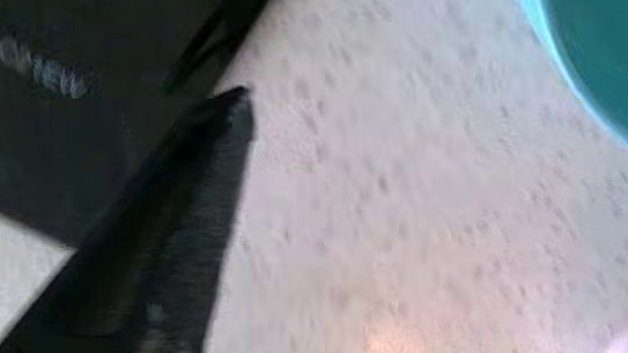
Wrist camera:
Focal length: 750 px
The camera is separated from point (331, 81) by 20.3 cm.
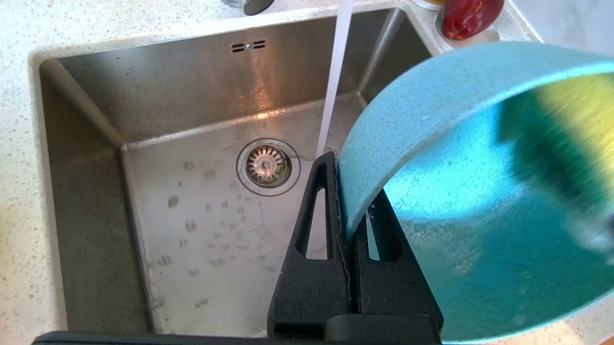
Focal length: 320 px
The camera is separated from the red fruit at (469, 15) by 42.0 cm.
